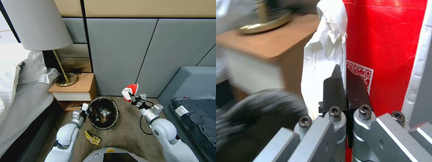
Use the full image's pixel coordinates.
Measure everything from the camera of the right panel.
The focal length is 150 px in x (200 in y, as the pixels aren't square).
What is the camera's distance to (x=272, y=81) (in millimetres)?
394

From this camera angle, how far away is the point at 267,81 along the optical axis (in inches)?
16.23

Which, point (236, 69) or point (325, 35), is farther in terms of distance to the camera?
point (236, 69)

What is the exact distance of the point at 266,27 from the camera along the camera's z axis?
0.482 metres

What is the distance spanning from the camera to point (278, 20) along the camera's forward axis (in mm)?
502

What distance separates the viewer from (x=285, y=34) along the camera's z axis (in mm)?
448

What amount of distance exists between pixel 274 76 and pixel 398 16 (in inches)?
12.20

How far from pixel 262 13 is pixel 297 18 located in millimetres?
125

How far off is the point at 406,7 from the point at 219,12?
65.1 cm

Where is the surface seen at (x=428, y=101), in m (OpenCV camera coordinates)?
(0.352, 0.052, 0.492)

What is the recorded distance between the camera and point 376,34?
152 millimetres

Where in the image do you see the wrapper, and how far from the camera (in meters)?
[388, 37], 0.147 meters

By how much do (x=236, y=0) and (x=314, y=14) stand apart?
0.326m

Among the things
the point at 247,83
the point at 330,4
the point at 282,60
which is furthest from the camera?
the point at 247,83

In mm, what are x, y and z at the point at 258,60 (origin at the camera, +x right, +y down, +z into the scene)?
(-169, -41, 386)

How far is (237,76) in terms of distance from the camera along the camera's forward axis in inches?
20.71

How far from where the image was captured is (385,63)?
0.149 metres

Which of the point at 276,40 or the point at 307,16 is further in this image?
the point at 307,16
